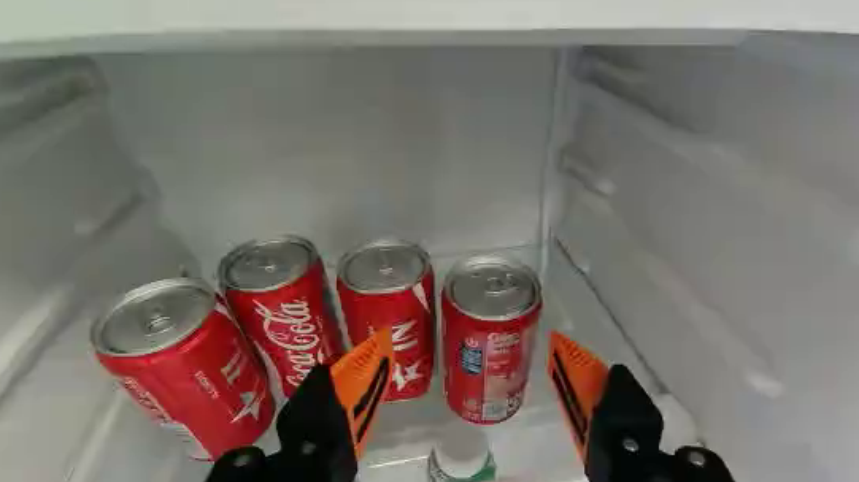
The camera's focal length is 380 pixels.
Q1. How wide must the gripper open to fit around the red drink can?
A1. I'd estimate 0.052 m.

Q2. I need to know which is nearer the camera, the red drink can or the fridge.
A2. Pretty sure it's the red drink can.

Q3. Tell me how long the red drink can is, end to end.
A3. Roughly 0.107 m.

